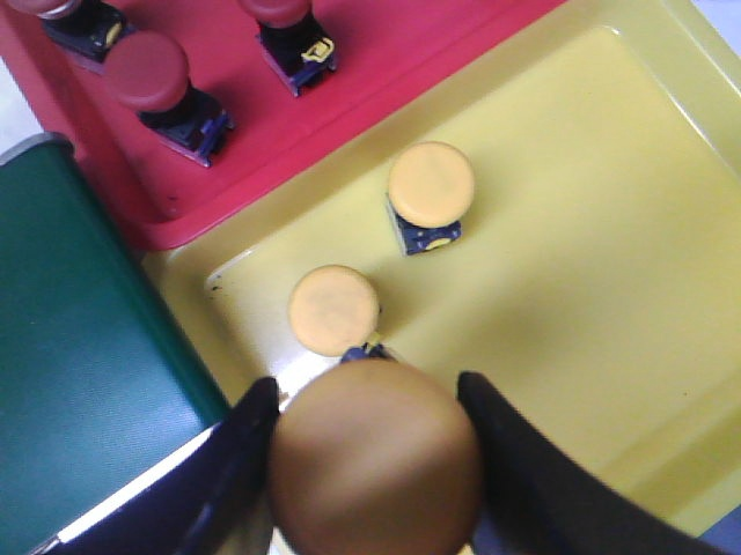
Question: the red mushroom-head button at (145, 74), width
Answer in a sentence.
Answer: It measures about 3.7 cm.

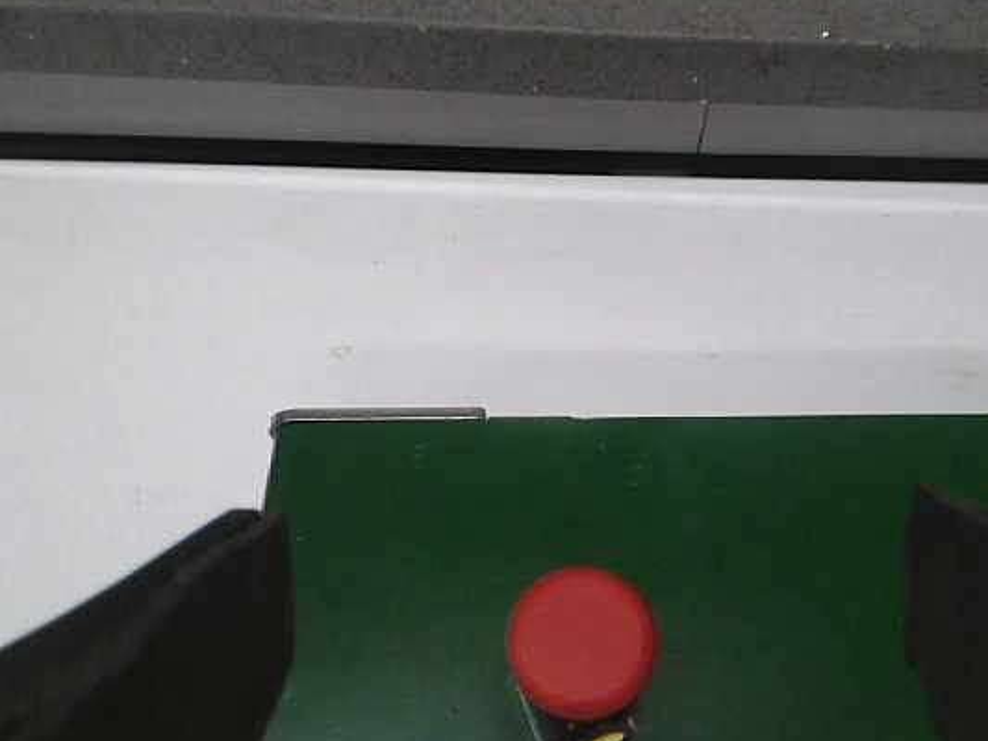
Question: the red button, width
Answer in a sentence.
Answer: It measures about 4.0 cm.

